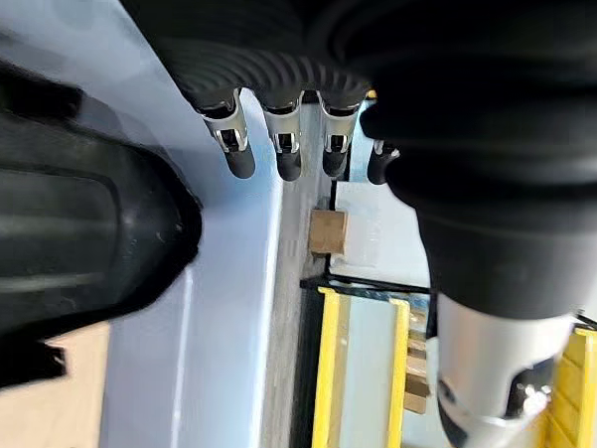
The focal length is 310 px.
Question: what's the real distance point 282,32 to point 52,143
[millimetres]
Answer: 184 mm

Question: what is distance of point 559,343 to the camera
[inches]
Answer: 2.4 in

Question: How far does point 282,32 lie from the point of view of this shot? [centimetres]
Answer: 6.7 cm

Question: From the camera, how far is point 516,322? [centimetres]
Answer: 5.9 cm

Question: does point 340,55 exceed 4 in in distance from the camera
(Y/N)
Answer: N

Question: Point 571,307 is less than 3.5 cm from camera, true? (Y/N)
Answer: N

